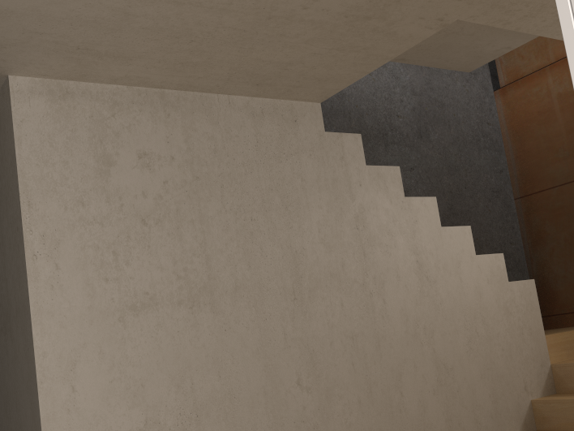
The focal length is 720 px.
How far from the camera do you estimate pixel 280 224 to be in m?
3.56

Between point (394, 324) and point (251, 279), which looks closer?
point (251, 279)

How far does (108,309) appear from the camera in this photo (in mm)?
2984

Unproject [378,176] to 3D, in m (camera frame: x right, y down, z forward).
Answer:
(0.51, -0.22, 4.00)

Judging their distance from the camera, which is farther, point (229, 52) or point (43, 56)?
point (229, 52)

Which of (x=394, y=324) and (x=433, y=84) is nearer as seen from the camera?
(x=394, y=324)

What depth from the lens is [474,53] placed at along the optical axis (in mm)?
4336

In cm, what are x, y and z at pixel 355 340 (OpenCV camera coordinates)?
(35, 64, 365)

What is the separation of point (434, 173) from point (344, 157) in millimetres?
1729

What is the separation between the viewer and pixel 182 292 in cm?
319

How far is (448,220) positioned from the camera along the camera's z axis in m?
5.40

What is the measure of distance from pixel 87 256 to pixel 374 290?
154 cm

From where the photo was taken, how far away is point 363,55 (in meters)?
3.32

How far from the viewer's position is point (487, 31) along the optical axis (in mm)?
4026

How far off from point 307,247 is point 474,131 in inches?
107

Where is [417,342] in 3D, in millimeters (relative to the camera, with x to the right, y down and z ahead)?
(707, 692, 3876)

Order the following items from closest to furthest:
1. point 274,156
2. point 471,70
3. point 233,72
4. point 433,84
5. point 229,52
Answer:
point 229,52, point 233,72, point 274,156, point 471,70, point 433,84

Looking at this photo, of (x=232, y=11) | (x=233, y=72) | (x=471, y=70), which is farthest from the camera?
(x=471, y=70)

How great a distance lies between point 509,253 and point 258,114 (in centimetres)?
292

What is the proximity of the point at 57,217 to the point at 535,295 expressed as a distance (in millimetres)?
2993

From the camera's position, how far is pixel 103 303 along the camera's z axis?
117 inches

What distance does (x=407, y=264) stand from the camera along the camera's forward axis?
3966mm

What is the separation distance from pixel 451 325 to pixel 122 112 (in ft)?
7.03
